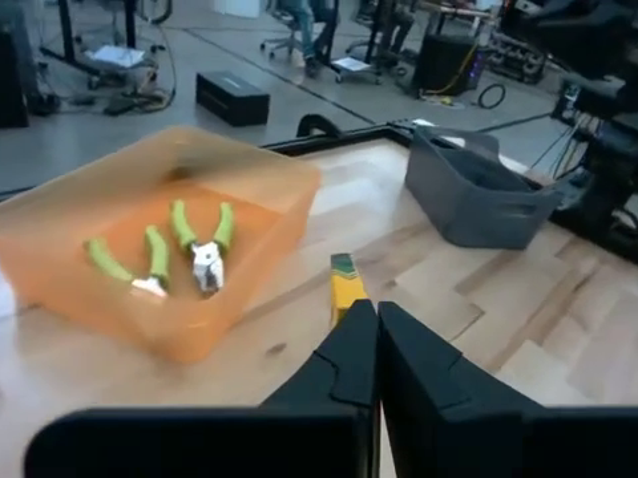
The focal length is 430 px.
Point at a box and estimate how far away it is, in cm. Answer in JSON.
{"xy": [188, 165], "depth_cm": 50.6}
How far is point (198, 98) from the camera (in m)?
3.080
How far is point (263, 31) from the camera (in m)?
5.096
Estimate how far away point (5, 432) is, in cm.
24.6
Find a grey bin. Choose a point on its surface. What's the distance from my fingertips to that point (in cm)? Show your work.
Where the fingertips would meet: pixel (374, 318), depth ~ 11.0 cm
Grey bin: pixel (488, 213), depth ~ 49.0 cm
Forward = object depth - fingertip depth = 49.0 - 11.0 = 38.0 cm
Right of the fingertips ~ 16.5 cm
Down from the fingertips ~ -5.3 cm
Straight-line distance = sqrt(forward**2 + right**2 + down**2) = sqrt(38.0**2 + 16.5**2 + (-5.3)**2) = 41.8 cm
